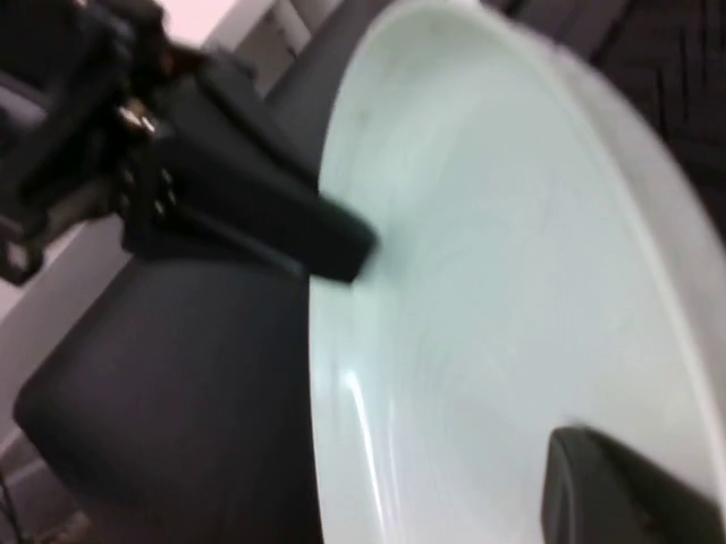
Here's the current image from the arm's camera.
Note to self: check how much farther point column 685, row 35 is from the camera than point column 141, row 176. Report lengths in inches. Answer in JSON.

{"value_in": 13.0}

Note to self: check how much farther point column 659, row 48 is from the camera than point column 706, row 172. Report lengths in inches. Answer in JSON.

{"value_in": 2.8}

Would point column 150, row 322 be farther from the viewpoint than point column 708, row 25? Answer in JSON.

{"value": true}

